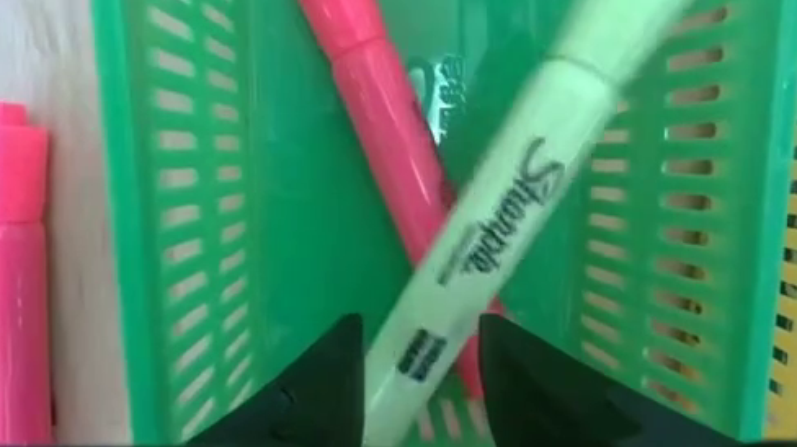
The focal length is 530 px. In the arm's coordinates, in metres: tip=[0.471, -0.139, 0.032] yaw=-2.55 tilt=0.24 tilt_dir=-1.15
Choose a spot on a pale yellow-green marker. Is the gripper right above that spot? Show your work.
Pale yellow-green marker: at (500, 222)
Spot straight below the gripper: (422, 331)
Offset right in the image: about 0.014 m
Offset up in the image: about 0.023 m
Image right, in the arm's axes = (cos(yaw), sin(yaw)) = (cos(-2.55), sin(-2.55)) = (-0.830, -0.558)
Image up, in the arm's axes = (-sin(yaw), cos(yaw)) = (0.558, -0.830)
Move = offset right * image right + offset up * image up = 0.014 * (-0.830, -0.558) + 0.023 * (0.558, -0.830) = (0.001, -0.027) m
Target = tip + move = (0.471, -0.139) + (0.001, -0.027) = (0.472, -0.166) m
Distance to move = sqrt(0.001^2 + (-0.027)^2) = 0.027 m
Lined up (within 0.02 m)? 0.027 >= 0.02, so no
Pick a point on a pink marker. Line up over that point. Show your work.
Pink marker: at (369, 93)
Spot straight below the gripper: (422, 331)
Offset right in the image: about -0.011 m
Offset up in the image: about 0.051 m
Image right, in the arm's axes = (cos(yaw), sin(yaw)) = (cos(-2.55), sin(-2.55)) = (-0.830, -0.558)
Image up, in the arm's axes = (-sin(yaw), cos(yaw)) = (0.558, -0.830)
Move = offset right * image right + offset up * image up = -0.011 * (-0.830, -0.558) + 0.051 * (0.558, -0.830) = (0.038, -0.036) m
Target = tip + move = (0.471, -0.139) + (0.038, -0.036) = (0.509, -0.175) m
Distance to move = sqrt(0.038^2 + (-0.036)^2) = 0.052 m
Lined up before moving (within 0.02 m)? 0.052 >= 0.02, so no
